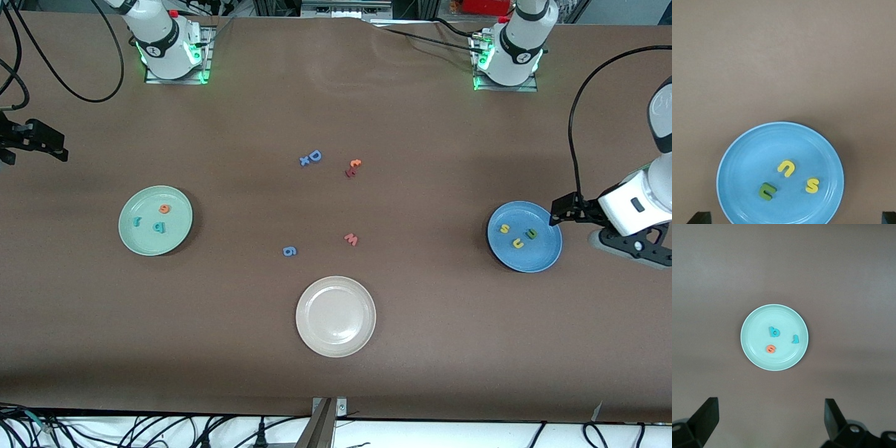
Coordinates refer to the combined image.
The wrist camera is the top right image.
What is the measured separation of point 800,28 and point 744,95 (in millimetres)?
136

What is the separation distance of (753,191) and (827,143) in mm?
144

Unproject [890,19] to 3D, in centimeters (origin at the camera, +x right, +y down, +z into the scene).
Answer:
(17.1, -14.9, 44.3)

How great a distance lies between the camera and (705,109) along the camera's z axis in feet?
1.523

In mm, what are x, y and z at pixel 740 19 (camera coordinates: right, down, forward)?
(-66, -142, 448)

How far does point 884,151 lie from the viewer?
1.534ft

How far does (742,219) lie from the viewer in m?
0.470

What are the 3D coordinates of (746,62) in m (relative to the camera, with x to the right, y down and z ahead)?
(-0.057, -0.078, 0.455)

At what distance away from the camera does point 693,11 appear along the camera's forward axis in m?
0.447

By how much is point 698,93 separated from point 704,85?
0.016 metres

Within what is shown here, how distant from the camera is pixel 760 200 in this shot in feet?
1.556

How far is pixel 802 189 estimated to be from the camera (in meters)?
0.470

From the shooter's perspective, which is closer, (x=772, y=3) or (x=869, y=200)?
(x=772, y=3)

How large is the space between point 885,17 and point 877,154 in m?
0.223

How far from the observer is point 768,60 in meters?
0.454

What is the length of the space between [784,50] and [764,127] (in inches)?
4.84

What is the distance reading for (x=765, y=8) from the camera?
0.445 meters

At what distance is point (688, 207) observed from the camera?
1.583 feet

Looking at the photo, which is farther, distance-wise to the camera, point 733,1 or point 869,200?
point 869,200
